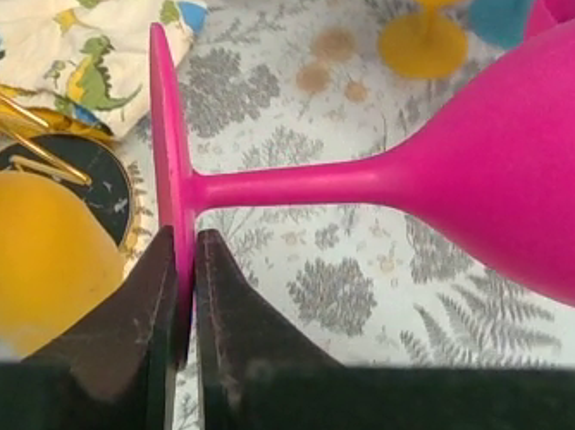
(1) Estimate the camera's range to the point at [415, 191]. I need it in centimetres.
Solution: 15.2 cm
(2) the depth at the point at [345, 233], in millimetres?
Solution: 520 mm
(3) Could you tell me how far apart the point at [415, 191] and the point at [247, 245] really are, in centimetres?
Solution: 37.3 cm
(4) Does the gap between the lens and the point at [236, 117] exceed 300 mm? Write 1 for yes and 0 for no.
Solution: 1
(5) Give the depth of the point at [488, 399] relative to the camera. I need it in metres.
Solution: 0.036 m
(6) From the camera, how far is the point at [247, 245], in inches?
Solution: 20.4 in
